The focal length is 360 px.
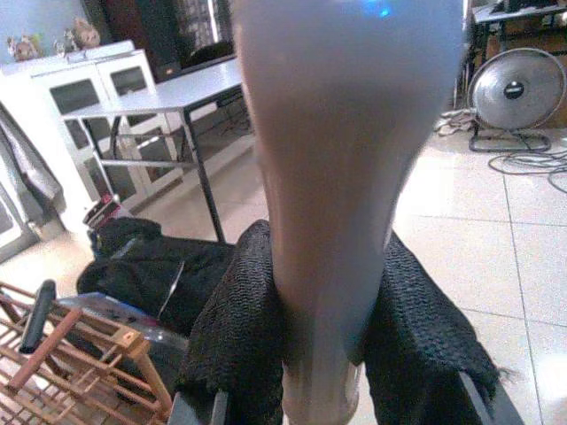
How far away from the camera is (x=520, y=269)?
3.933ft

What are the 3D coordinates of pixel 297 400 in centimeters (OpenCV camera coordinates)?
(0.3, 4.6, 8.9)

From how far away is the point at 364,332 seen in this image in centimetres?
6.9

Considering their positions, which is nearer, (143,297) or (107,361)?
(107,361)

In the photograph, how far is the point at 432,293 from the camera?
6.6 centimetres

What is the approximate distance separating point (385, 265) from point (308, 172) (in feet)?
0.079

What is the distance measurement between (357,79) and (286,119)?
13mm

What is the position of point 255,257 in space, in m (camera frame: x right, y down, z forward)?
(-0.006, 0.008, 0.072)

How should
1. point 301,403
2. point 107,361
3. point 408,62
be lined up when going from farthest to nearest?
point 107,361
point 301,403
point 408,62

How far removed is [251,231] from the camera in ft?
0.273

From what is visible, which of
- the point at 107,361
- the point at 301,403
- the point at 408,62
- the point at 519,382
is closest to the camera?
the point at 408,62

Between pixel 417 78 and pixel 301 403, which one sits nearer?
pixel 417 78

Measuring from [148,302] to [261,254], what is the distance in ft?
3.099

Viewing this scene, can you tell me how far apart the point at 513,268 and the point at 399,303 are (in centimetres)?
136.7

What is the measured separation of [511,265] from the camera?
1.221 metres

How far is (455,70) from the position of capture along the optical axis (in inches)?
2.45

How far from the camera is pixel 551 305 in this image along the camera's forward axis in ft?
3.471

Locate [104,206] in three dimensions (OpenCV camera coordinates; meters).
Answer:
(-0.676, -0.030, 1.340)

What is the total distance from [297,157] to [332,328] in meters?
0.031

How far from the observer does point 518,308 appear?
1.066m

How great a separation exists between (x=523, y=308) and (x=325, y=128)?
125.0cm

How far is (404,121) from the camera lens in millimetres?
61
